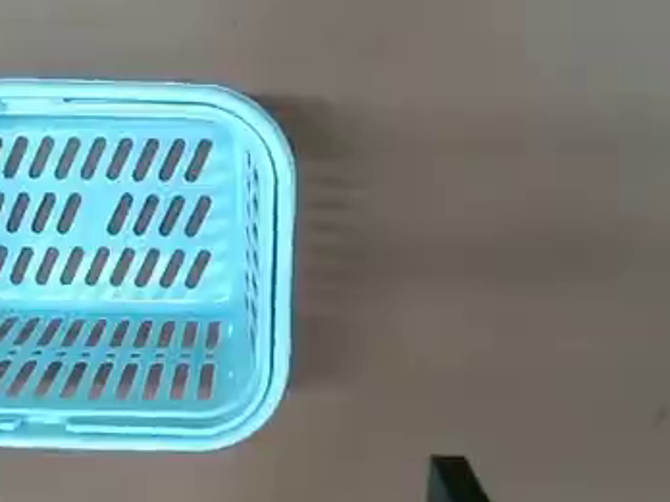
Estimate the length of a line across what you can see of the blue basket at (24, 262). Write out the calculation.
True size ≈ 23.6 cm
Edge pixels: (22, 446), (33, 80)
Size in pixels = √((33 - 22)² + (446 - 80)²) = 366 px
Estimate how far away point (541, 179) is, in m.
0.621
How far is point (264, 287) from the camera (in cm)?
46.8
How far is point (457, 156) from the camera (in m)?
0.618
